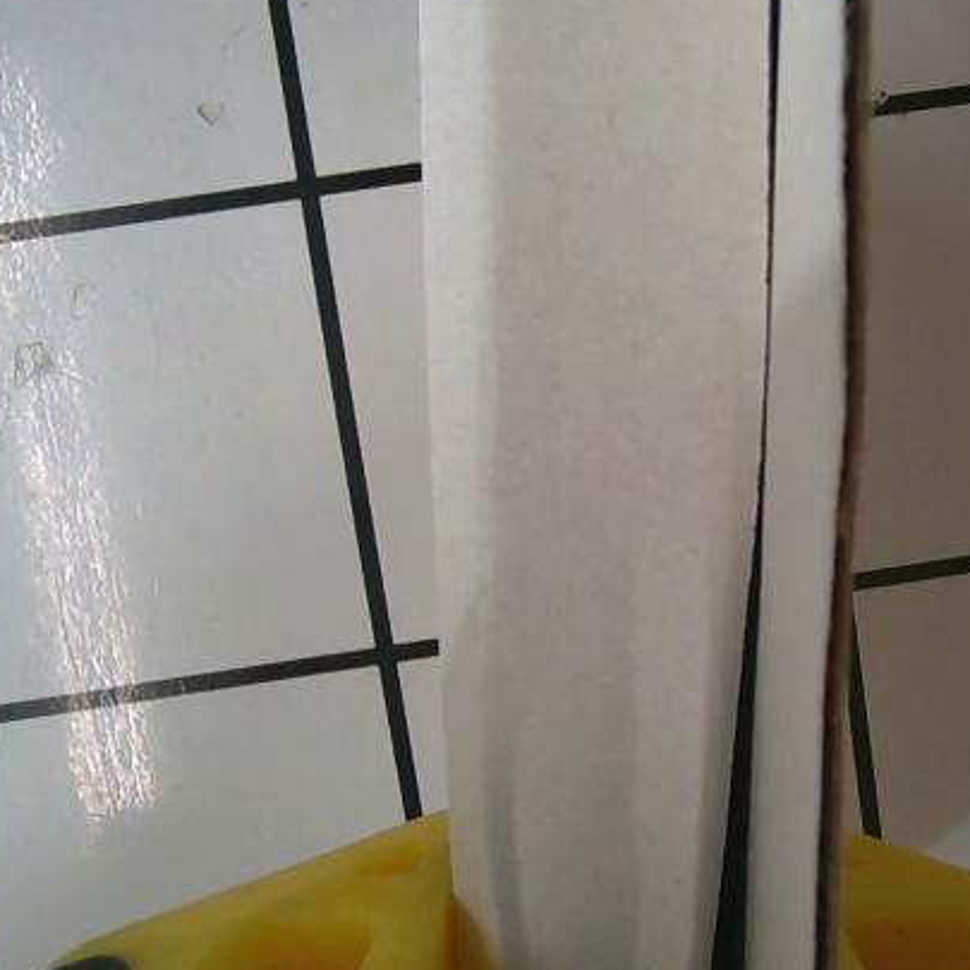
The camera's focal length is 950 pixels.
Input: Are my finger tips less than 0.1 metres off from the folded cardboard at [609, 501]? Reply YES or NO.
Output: YES
